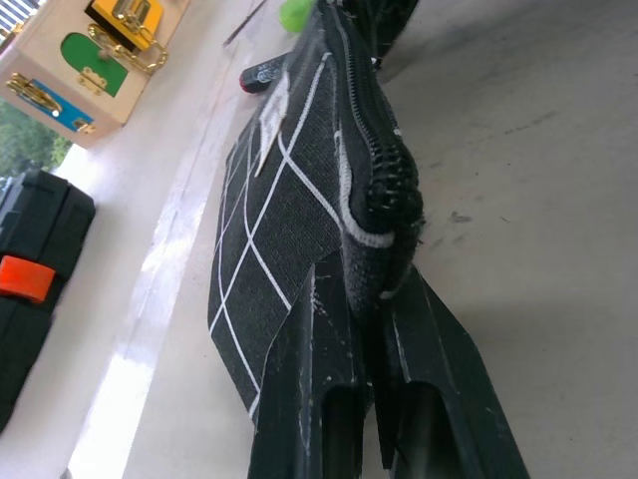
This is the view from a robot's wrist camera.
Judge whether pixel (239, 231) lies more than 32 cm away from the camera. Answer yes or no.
No.
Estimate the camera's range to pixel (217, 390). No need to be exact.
16 cm.
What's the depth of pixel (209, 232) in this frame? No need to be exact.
23 cm.
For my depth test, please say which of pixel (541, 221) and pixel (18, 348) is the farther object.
Pixel (18, 348).
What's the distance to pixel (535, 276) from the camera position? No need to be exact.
11 cm.
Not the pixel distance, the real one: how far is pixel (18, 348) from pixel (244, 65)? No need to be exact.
26 cm.
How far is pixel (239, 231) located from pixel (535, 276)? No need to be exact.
10 cm.
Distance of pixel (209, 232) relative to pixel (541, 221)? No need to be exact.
17 cm.
